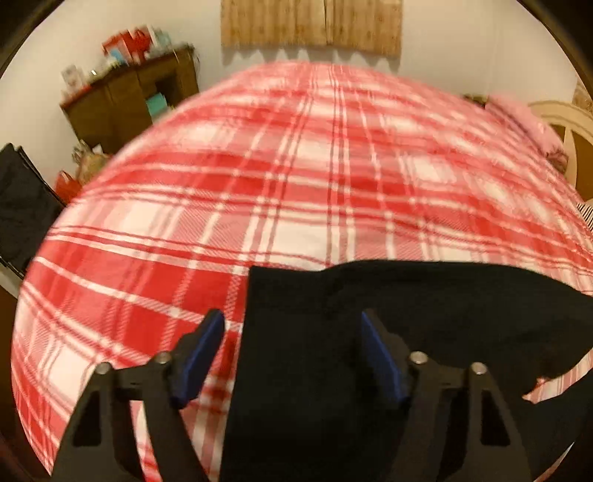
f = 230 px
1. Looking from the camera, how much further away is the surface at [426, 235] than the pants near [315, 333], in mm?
~58 millimeters
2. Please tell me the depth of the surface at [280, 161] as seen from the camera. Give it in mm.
~247 millimeters
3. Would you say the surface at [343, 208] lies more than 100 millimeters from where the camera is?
Yes
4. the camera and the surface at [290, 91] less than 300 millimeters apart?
No
